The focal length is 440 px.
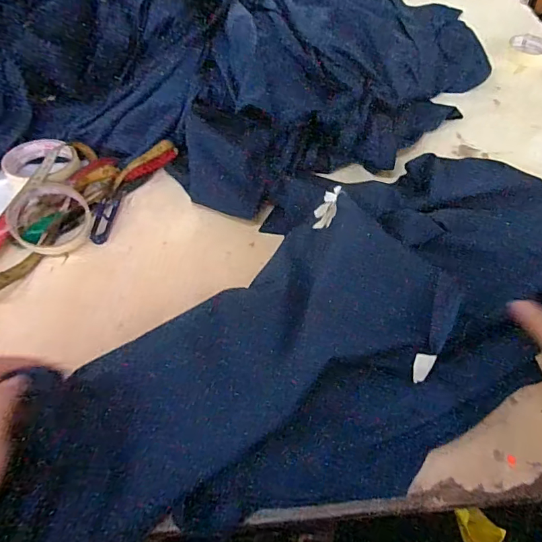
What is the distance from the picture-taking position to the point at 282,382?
44.0 centimetres

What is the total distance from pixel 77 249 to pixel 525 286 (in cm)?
50.9

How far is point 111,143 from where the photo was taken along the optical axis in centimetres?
63.5

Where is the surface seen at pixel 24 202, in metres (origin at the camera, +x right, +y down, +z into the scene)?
(-0.285, -0.082, 0.586)

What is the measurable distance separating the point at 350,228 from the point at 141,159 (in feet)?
1.063

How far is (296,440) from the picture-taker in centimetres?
42.1

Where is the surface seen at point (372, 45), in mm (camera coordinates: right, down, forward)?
(168, -364, 685)

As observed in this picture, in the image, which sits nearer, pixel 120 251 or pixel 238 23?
pixel 120 251

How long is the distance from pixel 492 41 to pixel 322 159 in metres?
0.502

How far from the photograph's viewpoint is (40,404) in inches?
14.73

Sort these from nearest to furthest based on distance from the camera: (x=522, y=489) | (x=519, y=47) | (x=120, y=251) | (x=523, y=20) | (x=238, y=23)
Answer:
1. (x=522, y=489)
2. (x=120, y=251)
3. (x=238, y=23)
4. (x=519, y=47)
5. (x=523, y=20)

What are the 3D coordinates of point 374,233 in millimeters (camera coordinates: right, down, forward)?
(116, -41, 462)

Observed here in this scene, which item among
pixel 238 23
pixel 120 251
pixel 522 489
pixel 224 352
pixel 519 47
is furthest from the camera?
pixel 519 47

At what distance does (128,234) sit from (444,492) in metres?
0.459

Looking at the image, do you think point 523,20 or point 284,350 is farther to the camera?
point 523,20

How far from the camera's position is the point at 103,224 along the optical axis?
1.956 ft

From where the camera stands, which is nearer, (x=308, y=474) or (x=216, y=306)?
(x=308, y=474)

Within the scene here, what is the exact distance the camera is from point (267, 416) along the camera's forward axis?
0.435 m

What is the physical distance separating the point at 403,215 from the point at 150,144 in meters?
0.364

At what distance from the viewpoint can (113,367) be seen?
1.376 feet

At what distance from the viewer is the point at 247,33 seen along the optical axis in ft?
2.077

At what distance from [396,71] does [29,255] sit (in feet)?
1.924

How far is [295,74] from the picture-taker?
606 mm
